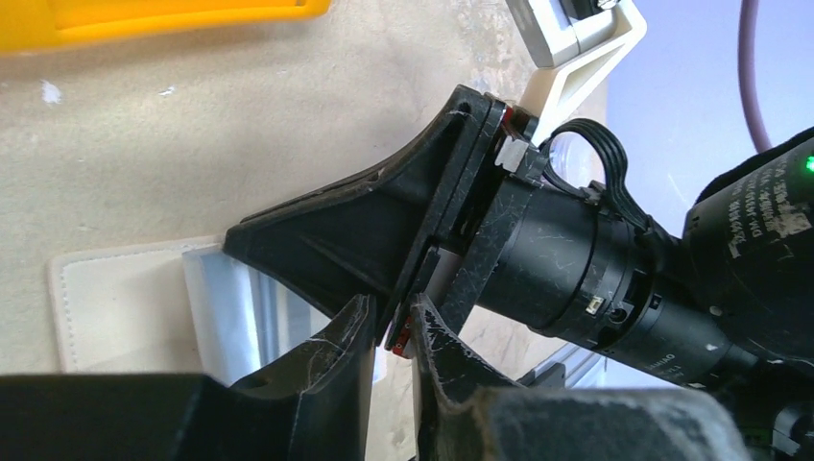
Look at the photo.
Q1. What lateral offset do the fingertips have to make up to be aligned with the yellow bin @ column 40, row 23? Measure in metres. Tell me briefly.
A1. Looks like 0.090 m left.

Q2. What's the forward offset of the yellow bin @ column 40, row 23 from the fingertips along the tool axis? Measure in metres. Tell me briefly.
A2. Something like 0.032 m.

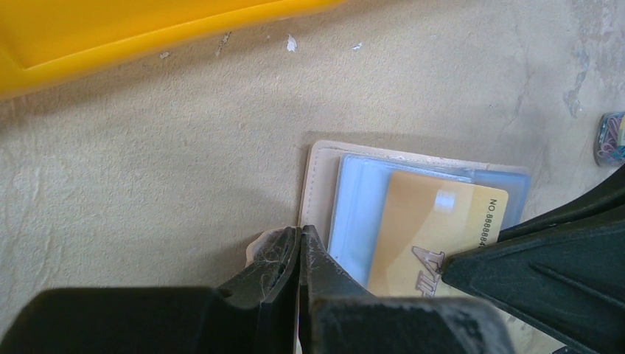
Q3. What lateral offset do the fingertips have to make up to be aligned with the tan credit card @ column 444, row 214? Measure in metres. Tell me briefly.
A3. Looks like 0.069 m right.

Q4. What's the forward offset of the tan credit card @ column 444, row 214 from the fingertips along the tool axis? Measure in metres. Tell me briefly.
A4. Something like 0.009 m.

